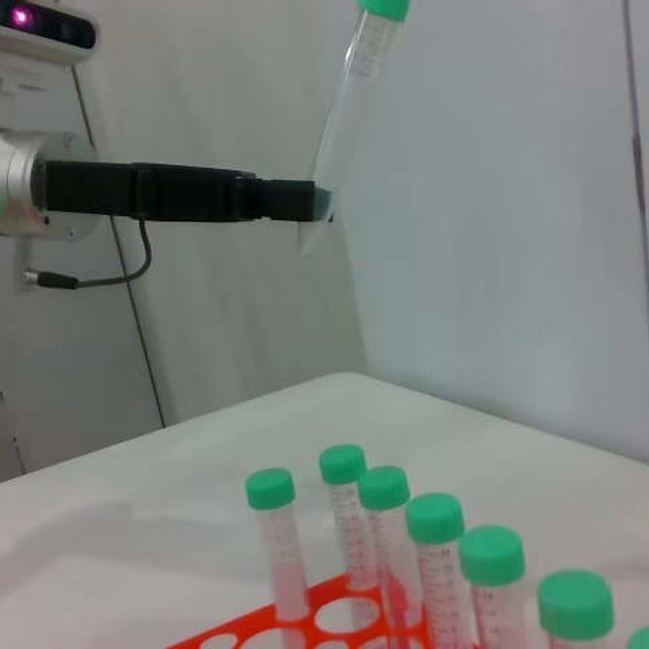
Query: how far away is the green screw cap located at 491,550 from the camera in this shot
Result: Somewhere near 27.3 centimetres.
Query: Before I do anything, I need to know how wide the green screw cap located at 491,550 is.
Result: Probably around 2.1 centimetres.
